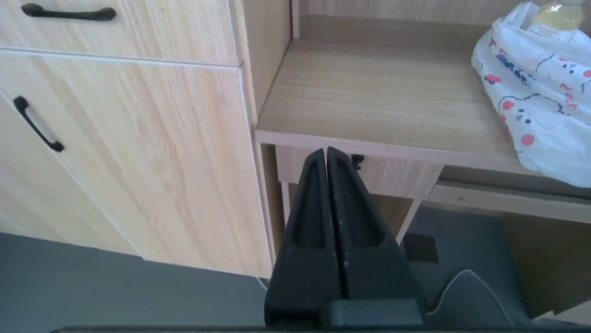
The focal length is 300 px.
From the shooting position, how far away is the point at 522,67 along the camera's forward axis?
1.578 feet

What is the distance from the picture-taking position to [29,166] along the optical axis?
0.657m

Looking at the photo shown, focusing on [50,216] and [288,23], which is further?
[50,216]

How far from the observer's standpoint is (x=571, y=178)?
0.426 m

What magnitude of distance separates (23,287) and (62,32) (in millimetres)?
934

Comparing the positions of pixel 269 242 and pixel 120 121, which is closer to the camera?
pixel 120 121

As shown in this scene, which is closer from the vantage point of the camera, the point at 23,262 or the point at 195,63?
the point at 195,63

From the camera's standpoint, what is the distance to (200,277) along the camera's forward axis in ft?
3.174

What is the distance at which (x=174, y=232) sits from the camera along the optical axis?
0.790m

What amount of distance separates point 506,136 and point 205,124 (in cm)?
49.5

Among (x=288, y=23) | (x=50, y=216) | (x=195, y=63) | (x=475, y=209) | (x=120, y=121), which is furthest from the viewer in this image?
(x=475, y=209)

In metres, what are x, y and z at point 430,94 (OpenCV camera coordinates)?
(0.249, -0.148, 0.560)

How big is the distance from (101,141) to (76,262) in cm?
66.2

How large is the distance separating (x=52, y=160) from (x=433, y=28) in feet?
2.973

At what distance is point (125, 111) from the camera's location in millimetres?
498

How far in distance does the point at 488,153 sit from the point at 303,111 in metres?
0.305

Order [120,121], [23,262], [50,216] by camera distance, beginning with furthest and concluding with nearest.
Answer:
[23,262] → [50,216] → [120,121]

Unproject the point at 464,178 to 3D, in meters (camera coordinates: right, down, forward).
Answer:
(0.306, 0.008, 0.553)

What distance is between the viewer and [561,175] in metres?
0.428

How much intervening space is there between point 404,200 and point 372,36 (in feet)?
1.246

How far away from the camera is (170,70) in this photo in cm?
43.1

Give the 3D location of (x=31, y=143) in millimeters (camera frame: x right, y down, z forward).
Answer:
(-528, -62, 594)

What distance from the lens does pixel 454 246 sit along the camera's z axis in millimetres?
1119
